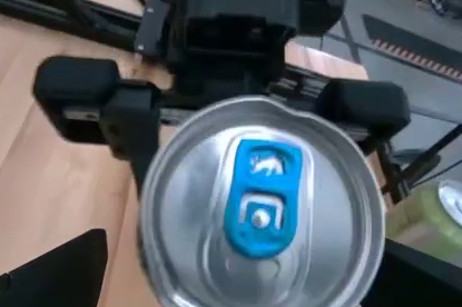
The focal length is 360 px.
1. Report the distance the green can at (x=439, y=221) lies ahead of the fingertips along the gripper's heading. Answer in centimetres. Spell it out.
eighteen centimetres
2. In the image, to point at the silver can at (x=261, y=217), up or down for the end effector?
up
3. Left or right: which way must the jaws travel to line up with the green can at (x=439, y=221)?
right
